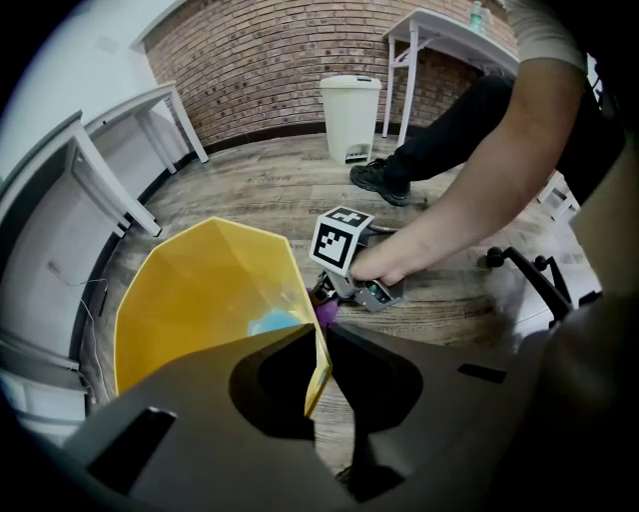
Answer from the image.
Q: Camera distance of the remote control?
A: I can't find the remote control in this picture.
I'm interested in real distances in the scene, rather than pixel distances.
Q: What's the spatial distance between the spot at x=386, y=279 and the spot at x=400, y=258?
A: Approximately 0.043 m
Q: Locate the white pedal bin and estimate the distance from the camera (m).
A: x=349, y=116, 0.518 m
Q: please estimate depth for the spot at x=261, y=183
A: Approximately 0.689 m
